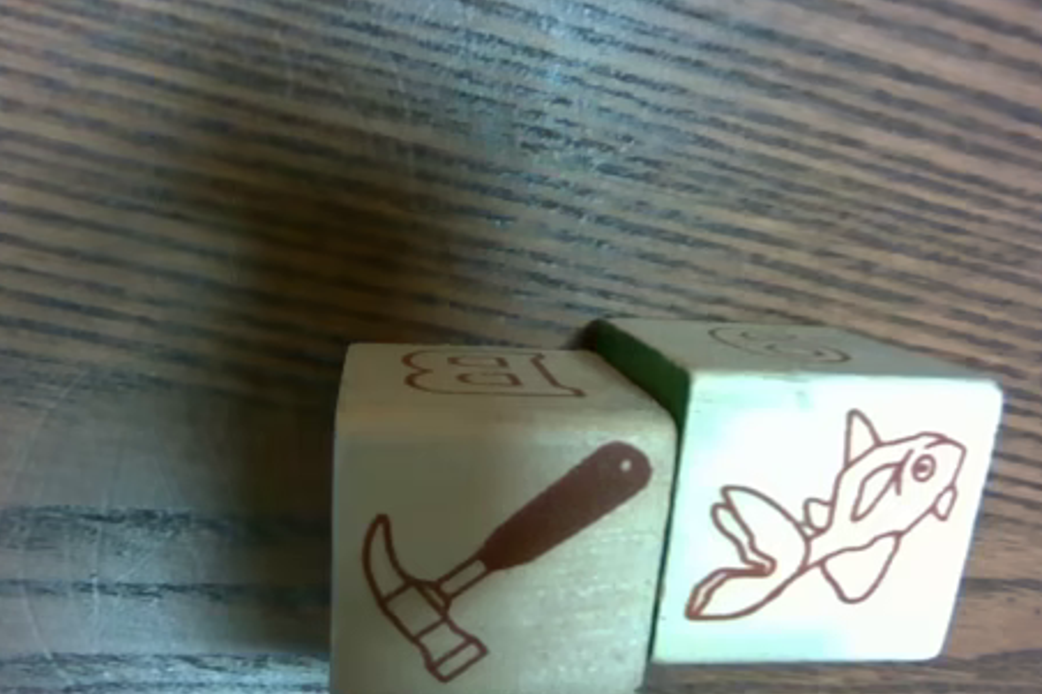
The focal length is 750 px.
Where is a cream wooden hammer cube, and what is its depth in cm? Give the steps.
Position in the image: (496, 554)
Edge pixels: (336, 522), (663, 529)
Span in pixels = √((663 − 336)² + (529 − 522)²) = 327 px
Real span ≈ 2.8 cm
Distance from the camera = focal length × real span ÷ span in pixels = 750 × 2.8 ÷ 327 = 6.4 cm
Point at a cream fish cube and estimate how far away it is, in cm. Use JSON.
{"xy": [819, 519], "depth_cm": 6.8}
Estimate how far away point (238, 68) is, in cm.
8.3
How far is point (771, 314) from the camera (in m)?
0.095
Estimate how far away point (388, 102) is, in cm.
8.5
